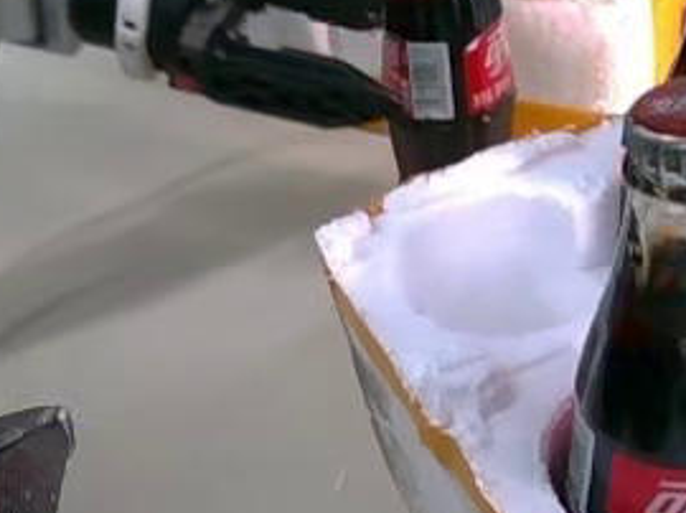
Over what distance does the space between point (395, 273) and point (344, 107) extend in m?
0.134

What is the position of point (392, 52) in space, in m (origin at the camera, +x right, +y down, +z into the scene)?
(0.019, -0.078, 0.403)

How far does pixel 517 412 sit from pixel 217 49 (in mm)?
225

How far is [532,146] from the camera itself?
0.328 meters

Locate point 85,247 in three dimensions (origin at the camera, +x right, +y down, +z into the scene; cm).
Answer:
(-12.9, -0.4, 49.9)

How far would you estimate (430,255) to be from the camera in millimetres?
303

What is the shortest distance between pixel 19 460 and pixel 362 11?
0.354 m

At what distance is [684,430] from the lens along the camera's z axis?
0.204 metres

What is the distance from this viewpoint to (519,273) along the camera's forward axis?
295 millimetres

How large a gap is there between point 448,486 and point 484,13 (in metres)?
0.210

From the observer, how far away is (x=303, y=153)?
0.537 metres

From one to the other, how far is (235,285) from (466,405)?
22.6cm

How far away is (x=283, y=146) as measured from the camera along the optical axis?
0.547 m

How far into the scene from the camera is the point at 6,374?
428mm

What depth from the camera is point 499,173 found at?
0.325 meters

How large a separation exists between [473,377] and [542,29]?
257 mm

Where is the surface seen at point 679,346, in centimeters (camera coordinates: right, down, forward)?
(6.6, 1.8, 19.9)

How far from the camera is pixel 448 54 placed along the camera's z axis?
395 millimetres
